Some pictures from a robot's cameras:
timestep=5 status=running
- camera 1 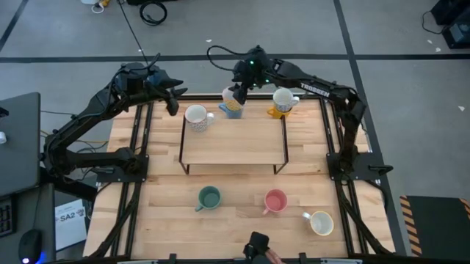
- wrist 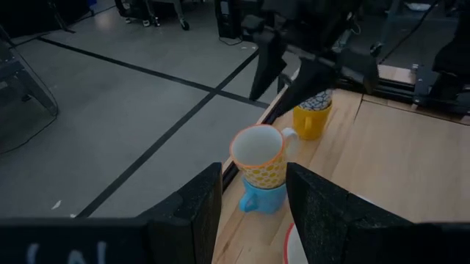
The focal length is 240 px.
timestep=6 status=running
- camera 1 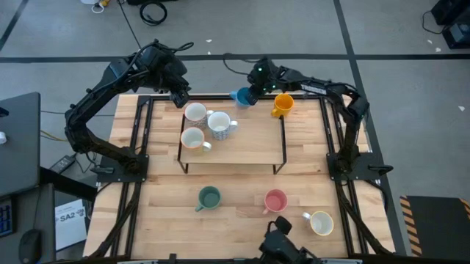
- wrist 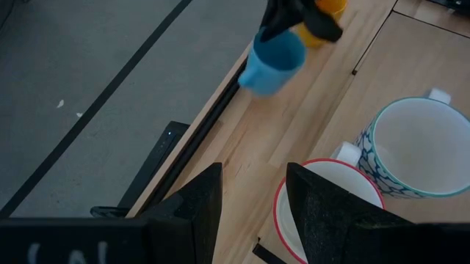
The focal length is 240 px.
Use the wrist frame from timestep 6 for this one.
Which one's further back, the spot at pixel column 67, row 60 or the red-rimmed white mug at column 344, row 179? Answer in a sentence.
Of the spot at pixel column 67, row 60 and the red-rimmed white mug at column 344, row 179, the one farther from the camera is the spot at pixel column 67, row 60.
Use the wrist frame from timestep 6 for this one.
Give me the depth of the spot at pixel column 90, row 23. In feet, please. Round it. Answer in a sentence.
The spot at pixel column 90, row 23 lies at roughly 6 feet from the camera.
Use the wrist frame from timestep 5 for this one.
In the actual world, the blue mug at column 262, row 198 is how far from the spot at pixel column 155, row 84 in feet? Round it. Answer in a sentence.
A string stretched from the blue mug at column 262, row 198 to the spot at pixel column 155, row 84 would measure 8 feet.
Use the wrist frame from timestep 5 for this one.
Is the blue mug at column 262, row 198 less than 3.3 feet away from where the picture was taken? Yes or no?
Yes.
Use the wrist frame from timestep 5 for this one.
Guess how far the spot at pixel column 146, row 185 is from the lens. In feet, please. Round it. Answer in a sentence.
The scene depth at the spot at pixel column 146, row 185 is 5 feet.
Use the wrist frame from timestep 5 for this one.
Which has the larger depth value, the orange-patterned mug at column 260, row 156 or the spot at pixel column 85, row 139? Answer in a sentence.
Of the pair the orange-patterned mug at column 260, row 156 and the spot at pixel column 85, row 139, the one farther out is the spot at pixel column 85, row 139.
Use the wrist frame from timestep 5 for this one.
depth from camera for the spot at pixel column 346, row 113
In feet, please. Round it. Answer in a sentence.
Looking through the camera, the spot at pixel column 346, row 113 is about 2 feet away.
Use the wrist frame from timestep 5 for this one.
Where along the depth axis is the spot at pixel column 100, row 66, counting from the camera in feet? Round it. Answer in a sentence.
Measured from the camera, the spot at pixel column 100, row 66 is 10 feet away.
